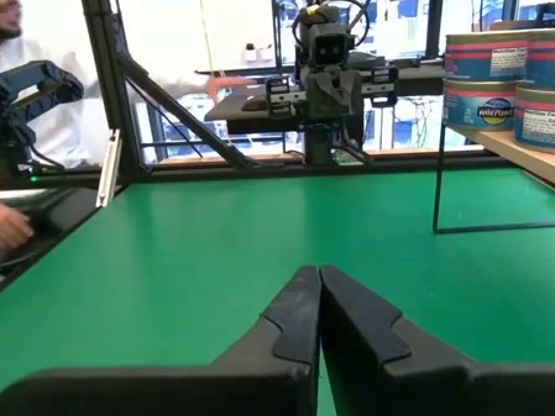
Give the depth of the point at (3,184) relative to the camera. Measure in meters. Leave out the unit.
0.860
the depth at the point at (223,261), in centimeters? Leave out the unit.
49.5
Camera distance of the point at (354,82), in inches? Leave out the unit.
20.9
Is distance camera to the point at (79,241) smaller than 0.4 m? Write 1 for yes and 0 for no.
0
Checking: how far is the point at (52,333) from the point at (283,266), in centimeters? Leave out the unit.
24.8
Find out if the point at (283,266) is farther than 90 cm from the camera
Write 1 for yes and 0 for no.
0
